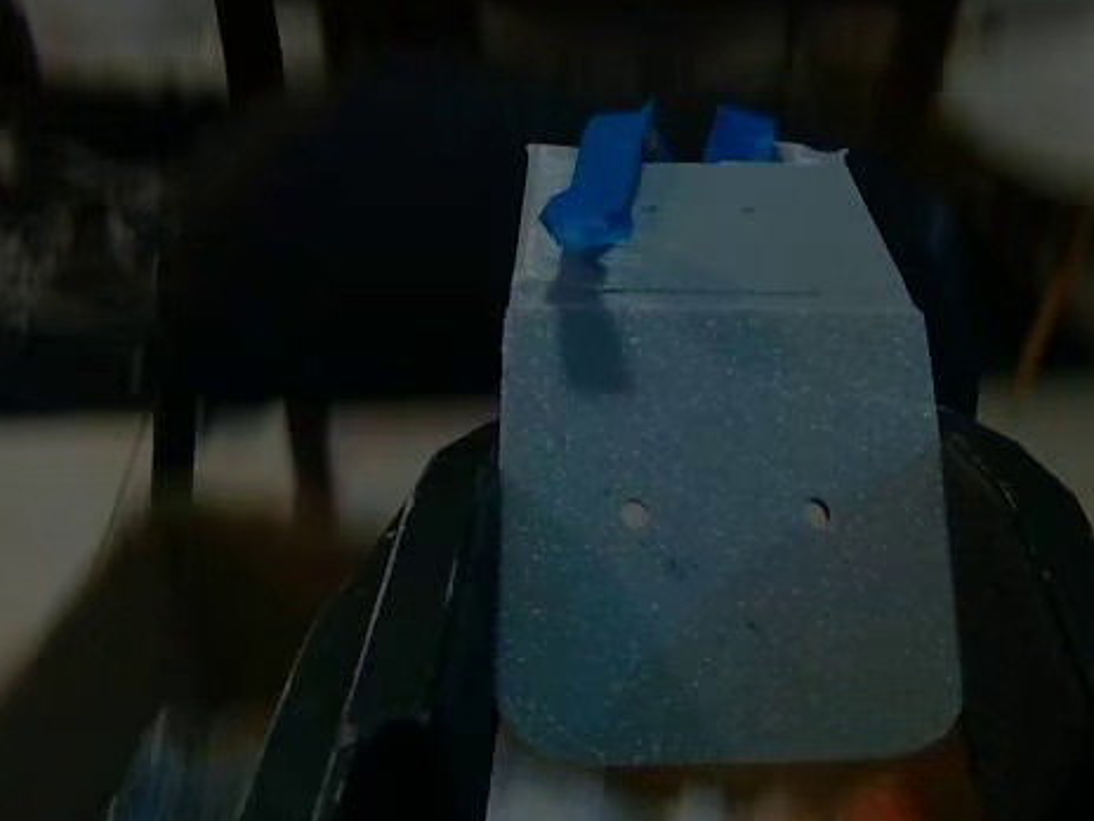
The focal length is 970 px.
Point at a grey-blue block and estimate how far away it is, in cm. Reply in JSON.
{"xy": [727, 553], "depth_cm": 9.2}
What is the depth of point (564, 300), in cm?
9.5
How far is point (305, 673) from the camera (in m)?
0.072
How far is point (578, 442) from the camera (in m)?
0.093
